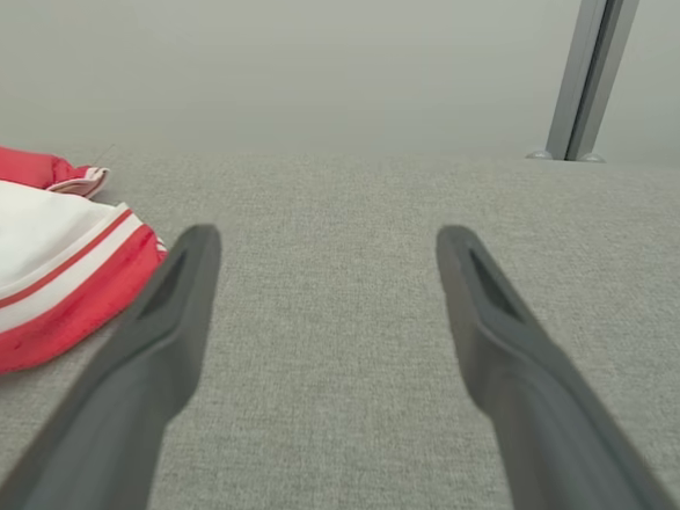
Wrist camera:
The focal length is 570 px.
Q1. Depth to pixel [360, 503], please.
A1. 21.1 cm.

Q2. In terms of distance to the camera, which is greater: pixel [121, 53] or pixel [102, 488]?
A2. That's pixel [121, 53].

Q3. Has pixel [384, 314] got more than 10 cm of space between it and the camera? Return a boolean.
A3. True

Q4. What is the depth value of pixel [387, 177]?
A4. Looks like 40.9 cm.

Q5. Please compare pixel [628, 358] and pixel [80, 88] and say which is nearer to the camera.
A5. Pixel [628, 358] is nearer.

